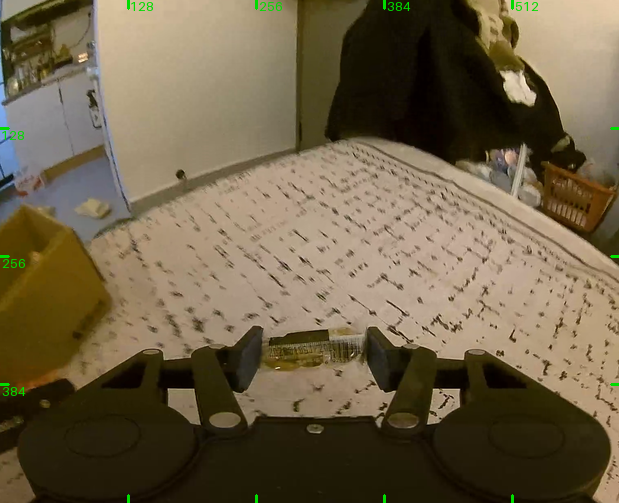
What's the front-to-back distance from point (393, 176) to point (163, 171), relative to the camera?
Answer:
31.3 inches
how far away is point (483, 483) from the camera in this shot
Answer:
1.3 inches
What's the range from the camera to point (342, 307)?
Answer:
10.0 inches
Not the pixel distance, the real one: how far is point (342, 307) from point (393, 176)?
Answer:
9.7 inches
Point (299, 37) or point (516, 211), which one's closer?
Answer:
point (516, 211)
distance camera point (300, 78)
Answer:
53.9 inches
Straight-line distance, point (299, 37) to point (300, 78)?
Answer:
8.9 inches
